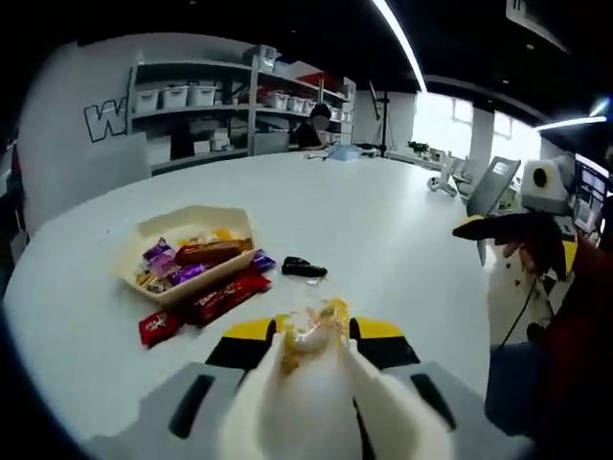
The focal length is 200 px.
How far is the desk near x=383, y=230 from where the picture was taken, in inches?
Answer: It's 13 inches away.
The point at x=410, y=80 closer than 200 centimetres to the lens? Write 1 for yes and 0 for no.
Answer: 0
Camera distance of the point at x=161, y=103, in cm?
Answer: 130 centimetres from the camera.
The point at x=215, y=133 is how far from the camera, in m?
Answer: It's about 2.08 metres away.
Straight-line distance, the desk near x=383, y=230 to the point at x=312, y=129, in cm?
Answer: About 209 centimetres, straight-line.
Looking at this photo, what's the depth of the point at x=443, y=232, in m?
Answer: Somewhere near 0.35 metres.
